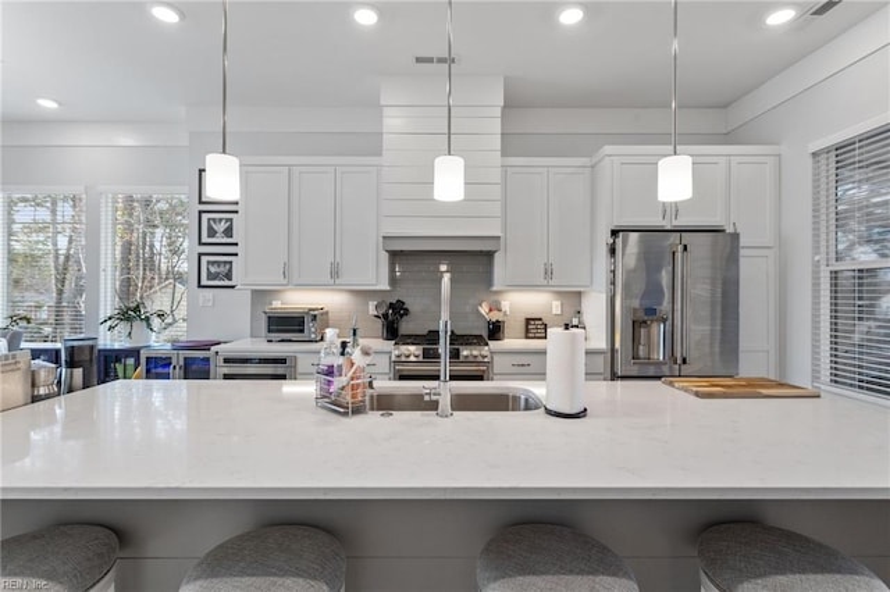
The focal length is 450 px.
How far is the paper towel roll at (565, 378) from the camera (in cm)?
151.4
